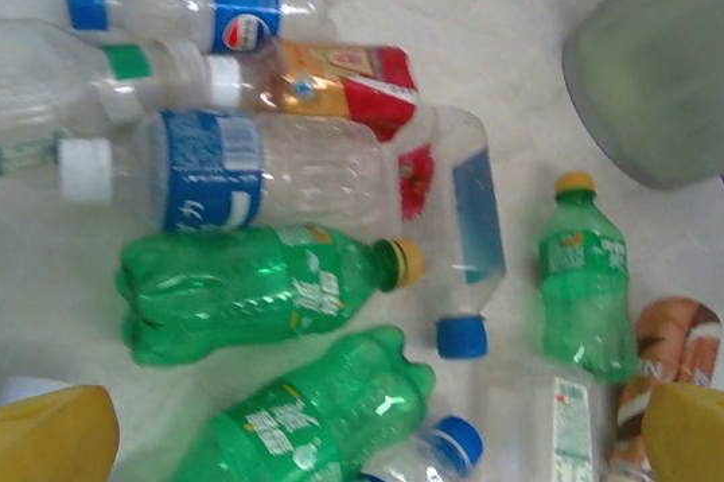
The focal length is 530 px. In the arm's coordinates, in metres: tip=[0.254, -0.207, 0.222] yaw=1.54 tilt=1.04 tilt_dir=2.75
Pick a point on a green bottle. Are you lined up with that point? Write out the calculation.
Green bottle: pixel (584, 249)
Where the gripper would land if it went straight down: (175, 459)
Gap right in the image ≈ 0.249 m
Gap up in the image ≈ 0.137 m
Image right, in the arm's axes = (cos(yaw), sin(yaw)) = (cos(1.54), sin(1.54)) = (0.031, 1.000)
Image up, in the arm's axes = (-sin(yaw), cos(yaw)) = (-1.000, 0.031)
Move = gap right × image right + gap up × image up = 0.249 × (0.031, 1.000) + 0.137 × (-1.000, 0.031) = (-0.129, 0.253) m
Goal = tip + move = (0.254, -0.207) + (-0.129, 0.253) = (0.125, 0.046) m
Length of the move = √((-0.129)² + 0.253²) = 0.284 m
Lined up (within 0.02 m)? 0.284 ≥ 0.02, so no
